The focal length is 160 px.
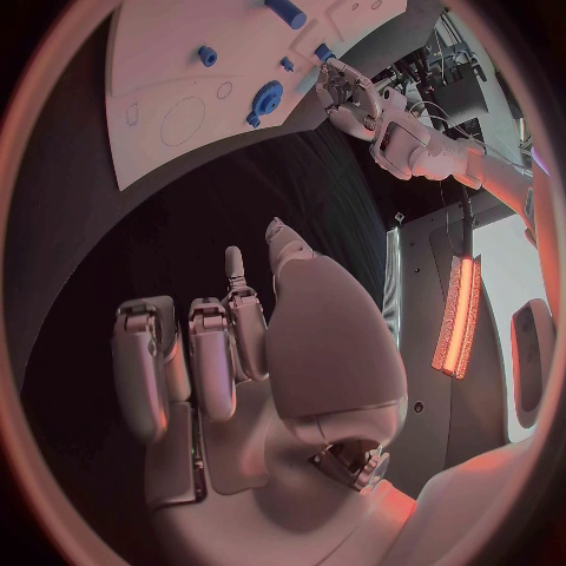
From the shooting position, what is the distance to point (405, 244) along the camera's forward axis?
2.21 metres

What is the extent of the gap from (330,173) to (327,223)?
549mm

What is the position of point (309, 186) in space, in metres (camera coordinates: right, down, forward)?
(0.214, -0.532, 1.021)

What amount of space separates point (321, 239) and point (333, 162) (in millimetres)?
966

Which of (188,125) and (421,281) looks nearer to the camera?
(188,125)

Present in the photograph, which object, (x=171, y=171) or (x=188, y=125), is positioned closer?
(x=188, y=125)

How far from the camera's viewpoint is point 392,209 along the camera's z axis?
8.542 feet

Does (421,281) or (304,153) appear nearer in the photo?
(304,153)

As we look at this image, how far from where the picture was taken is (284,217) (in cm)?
78.9

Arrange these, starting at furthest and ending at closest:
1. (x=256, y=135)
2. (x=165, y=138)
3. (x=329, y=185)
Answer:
(x=329, y=185), (x=256, y=135), (x=165, y=138)

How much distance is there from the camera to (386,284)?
1939 millimetres

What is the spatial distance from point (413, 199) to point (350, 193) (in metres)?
1.98

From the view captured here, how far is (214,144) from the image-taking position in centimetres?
23.5

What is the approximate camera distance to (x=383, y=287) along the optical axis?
1.89m

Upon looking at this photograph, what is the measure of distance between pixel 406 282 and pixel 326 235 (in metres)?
1.55

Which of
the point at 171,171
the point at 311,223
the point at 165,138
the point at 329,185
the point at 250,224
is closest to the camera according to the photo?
the point at 165,138

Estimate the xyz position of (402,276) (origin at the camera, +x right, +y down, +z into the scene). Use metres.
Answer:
(1.721, -0.068, 1.825)

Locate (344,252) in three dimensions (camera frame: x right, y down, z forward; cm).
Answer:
(52.9, -19.1, 120.5)

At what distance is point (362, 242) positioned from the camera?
5.073 ft

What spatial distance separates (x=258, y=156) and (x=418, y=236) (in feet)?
9.37

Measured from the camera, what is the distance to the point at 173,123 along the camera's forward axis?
12.5 centimetres

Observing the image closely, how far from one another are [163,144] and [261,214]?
0.57m

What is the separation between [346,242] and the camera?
125.1 cm
